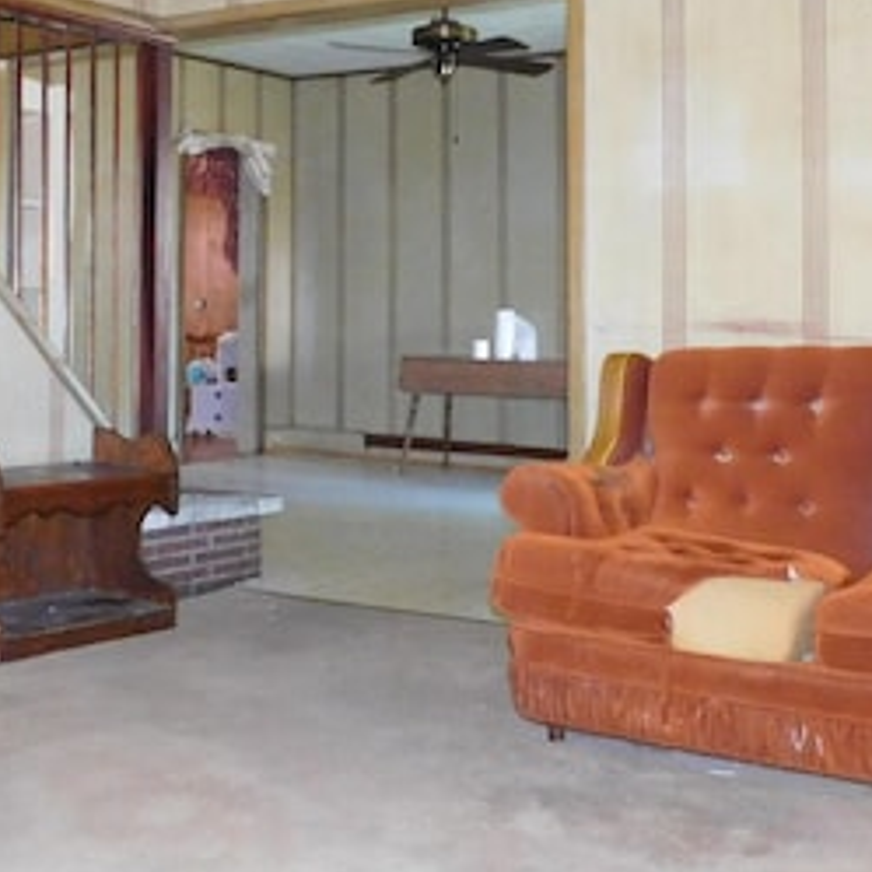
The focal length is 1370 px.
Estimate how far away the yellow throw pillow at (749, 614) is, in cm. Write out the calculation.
Edges: (667, 617), (814, 621)
Physical size ≈ 34.2 cm
Apparent size = sqrt((814 - 667)^2 + (621 - 617)^2) = 147 px
Depth = focal length * physical size / apparent size = 1370 * 34.2 / 147 = 318.7 cm
